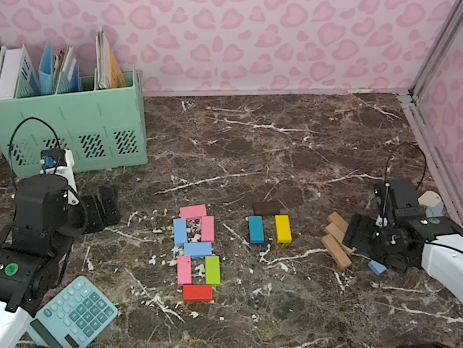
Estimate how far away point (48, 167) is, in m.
0.648
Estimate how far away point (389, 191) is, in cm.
70.2
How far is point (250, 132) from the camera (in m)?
1.150
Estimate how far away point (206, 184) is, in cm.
104.3
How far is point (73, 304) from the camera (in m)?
0.841
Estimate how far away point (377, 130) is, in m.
1.152
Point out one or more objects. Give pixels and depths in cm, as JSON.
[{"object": "red block", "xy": [194, 292], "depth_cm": 86.7}, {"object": "teal calculator", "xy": [74, 318], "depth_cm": 82.0}, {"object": "green block", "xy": [212, 264], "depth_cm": 90.3}, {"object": "dark brown block", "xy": [260, 207], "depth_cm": 99.3}, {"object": "mint green file organizer", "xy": [103, 127], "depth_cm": 95.4}]
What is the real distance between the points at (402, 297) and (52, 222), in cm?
72.5
